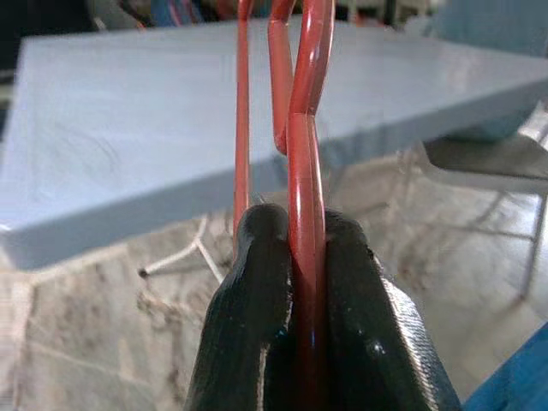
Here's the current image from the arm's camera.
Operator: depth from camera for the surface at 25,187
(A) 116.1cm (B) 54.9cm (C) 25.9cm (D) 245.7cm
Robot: (C) 25.9cm
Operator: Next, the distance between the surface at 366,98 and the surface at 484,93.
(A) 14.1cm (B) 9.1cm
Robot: (A) 14.1cm
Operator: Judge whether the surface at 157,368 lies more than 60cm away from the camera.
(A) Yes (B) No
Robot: (A) Yes
